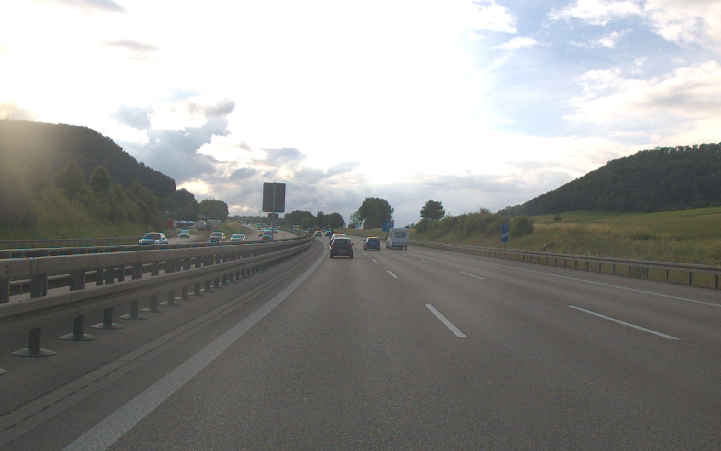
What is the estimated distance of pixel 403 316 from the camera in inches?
569

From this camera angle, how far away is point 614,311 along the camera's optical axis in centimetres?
1596

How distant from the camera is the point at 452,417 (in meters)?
6.32

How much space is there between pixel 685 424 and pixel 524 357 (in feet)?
11.3

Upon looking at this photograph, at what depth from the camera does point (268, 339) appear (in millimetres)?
11019

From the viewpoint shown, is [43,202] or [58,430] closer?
[58,430]

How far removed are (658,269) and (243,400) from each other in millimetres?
30463

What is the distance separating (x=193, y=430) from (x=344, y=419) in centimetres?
126

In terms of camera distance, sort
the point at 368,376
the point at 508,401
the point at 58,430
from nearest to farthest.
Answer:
1. the point at 58,430
2. the point at 508,401
3. the point at 368,376

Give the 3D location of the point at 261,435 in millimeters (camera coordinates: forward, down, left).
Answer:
(5700, 1534, 761)

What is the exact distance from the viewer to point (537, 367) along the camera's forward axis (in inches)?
348

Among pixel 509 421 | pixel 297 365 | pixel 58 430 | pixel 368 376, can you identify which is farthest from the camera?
pixel 297 365

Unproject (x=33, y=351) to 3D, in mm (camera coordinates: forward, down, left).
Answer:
(8896, 1425, 3876)

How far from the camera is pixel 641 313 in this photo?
609 inches

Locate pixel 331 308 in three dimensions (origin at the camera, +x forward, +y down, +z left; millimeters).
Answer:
(15919, 1692, 630)

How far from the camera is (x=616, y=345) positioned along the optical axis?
35.1ft

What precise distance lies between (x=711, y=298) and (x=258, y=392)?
15.8 meters

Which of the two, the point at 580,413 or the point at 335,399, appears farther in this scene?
the point at 335,399

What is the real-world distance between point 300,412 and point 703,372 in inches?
199

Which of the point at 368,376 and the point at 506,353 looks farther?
the point at 506,353

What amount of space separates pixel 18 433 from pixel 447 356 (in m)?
5.32

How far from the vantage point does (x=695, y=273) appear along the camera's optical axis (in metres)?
29.6

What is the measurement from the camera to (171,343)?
1042 cm
